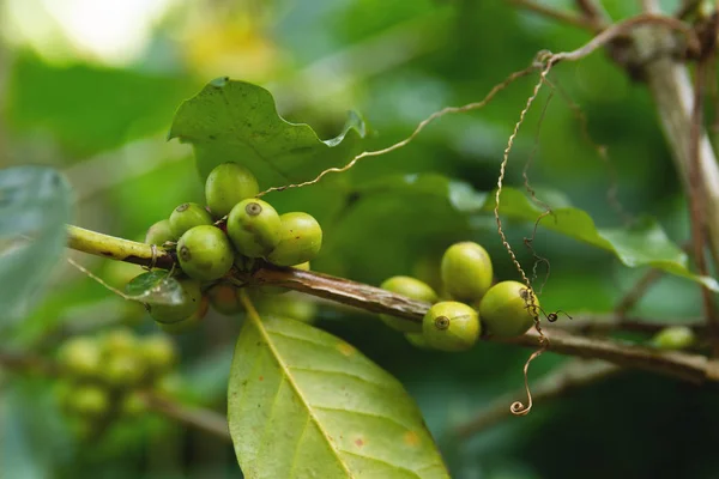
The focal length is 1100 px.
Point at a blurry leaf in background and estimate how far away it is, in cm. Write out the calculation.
Pixel: (612, 241)
Edge pixels: (490, 195), (718, 284)
Apparent size = √((718 - 490)² + (284 - 195)²) = 245 px
True size ≈ 6.3 cm
Distance from the camera = focal length · true size / apparent size = 1100 · 6.3 / 245 = 28.3 cm
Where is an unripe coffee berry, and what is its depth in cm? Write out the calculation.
Pixel: (410, 292)
Edge pixels: (400, 331), (412, 278)
Apparent size = √((412 - 400)² + (331 - 278)²) = 54 px
True size ≈ 1.3 cm
Distance from the camera = focal length · true size / apparent size = 1100 · 1.3 / 54 = 26.5 cm
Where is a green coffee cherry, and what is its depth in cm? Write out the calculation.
Pixel: (466, 271)
Edge pixels: (463, 242), (470, 302)
Apparent size = √((470 - 463)² + (302 - 242)²) = 60 px
True size ≈ 1.4 cm
Distance from the camera = focal length · true size / apparent size = 1100 · 1.4 / 60 = 25.7 cm
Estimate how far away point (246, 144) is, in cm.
25.8
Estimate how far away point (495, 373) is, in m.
0.414
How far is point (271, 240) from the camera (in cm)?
23.9
